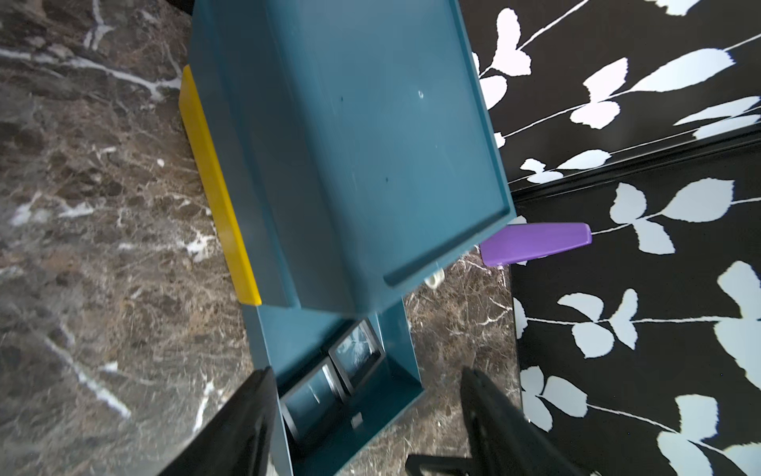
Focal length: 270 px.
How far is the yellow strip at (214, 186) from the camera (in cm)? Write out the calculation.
Actual span ~ 19.8 cm
Edges: (182, 80), (251, 304)
Apparent span = sqrt((251 - 182)**2 + (304 - 80)**2) = 234 px
Distance from the camera = focal length * actual span / apparent span = 270 * 19.8 / 234 = 22.8 cm
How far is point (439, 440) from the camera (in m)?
0.446
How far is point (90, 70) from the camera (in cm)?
24.2
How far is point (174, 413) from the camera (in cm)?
24.0
